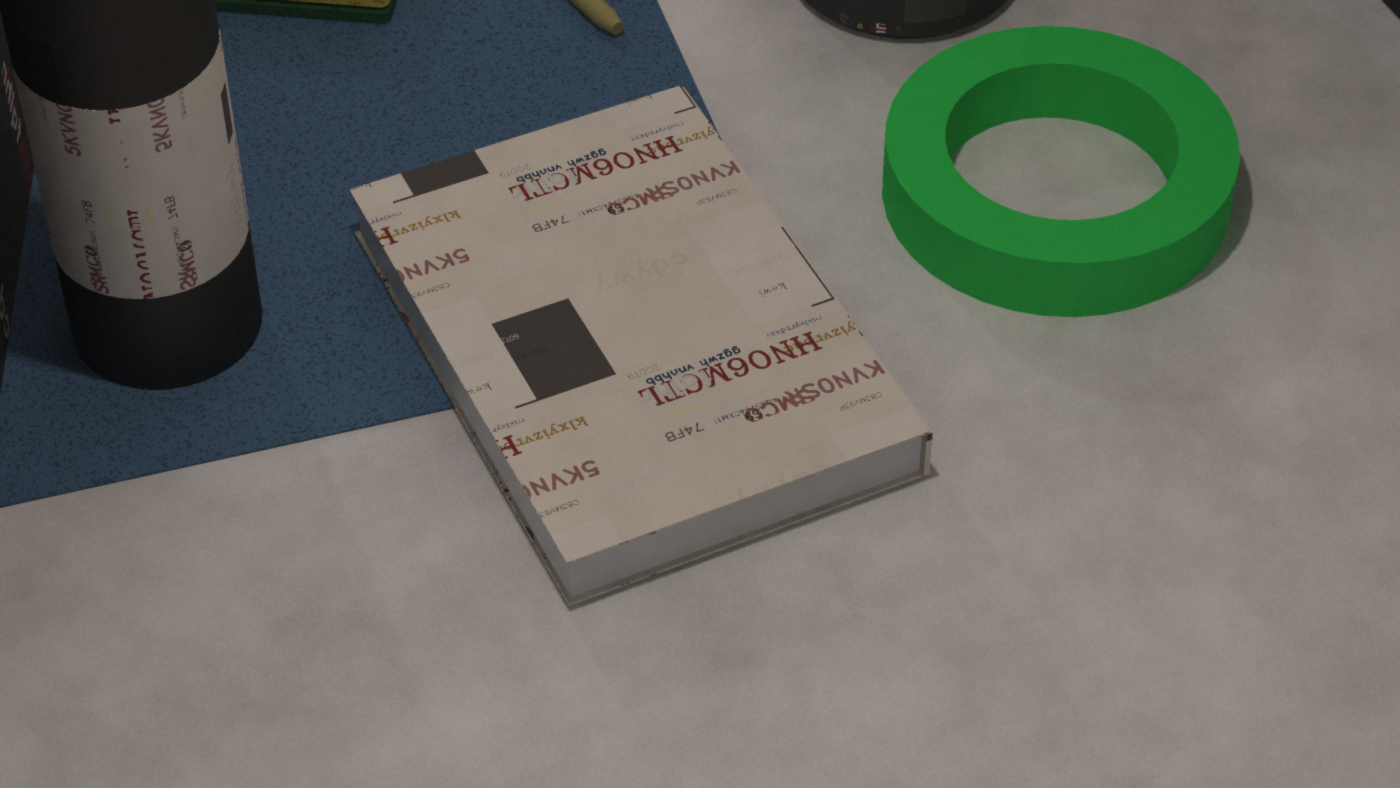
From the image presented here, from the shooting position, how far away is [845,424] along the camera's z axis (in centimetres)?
88.8

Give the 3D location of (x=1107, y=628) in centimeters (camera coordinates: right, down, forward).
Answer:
(11.8, 6.8, 86.1)

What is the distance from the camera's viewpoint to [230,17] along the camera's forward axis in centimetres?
104.9

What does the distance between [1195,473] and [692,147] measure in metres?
0.198

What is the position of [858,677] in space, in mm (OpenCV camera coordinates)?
(45, 81, 849)

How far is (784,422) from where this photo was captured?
2.915ft

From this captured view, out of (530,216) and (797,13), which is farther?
(797,13)

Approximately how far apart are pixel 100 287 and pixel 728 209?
19.9 cm

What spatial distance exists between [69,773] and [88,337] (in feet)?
0.505

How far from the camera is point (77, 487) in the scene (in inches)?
35.34

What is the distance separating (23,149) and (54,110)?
0.445 feet

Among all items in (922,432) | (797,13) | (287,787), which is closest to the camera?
(287,787)

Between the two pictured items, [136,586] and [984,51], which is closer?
[136,586]

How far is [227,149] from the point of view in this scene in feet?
2.896

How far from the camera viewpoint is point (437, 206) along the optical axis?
0.953m

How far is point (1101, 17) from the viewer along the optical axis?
1.050 m

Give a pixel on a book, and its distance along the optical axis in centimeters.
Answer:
(636, 342), 91.1 centimeters

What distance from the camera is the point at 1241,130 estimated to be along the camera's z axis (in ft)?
3.310
